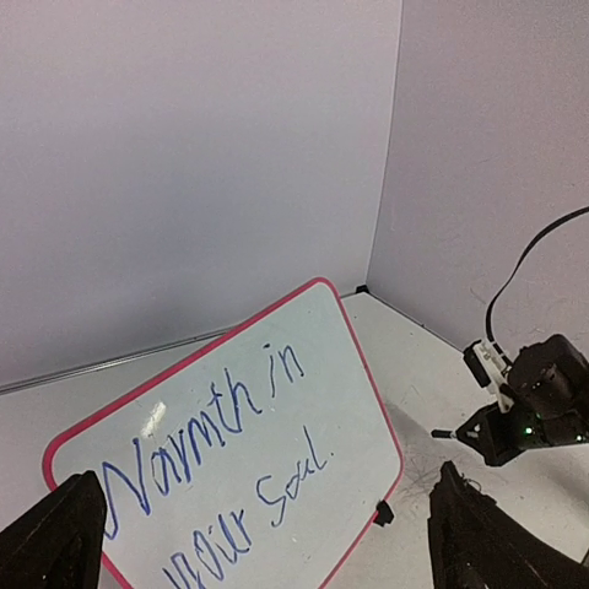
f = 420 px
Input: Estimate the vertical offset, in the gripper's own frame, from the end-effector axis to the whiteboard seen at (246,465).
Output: down by 7 in
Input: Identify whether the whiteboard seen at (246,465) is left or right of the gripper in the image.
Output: left
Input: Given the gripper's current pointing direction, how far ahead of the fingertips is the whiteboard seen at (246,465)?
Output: ~7 in
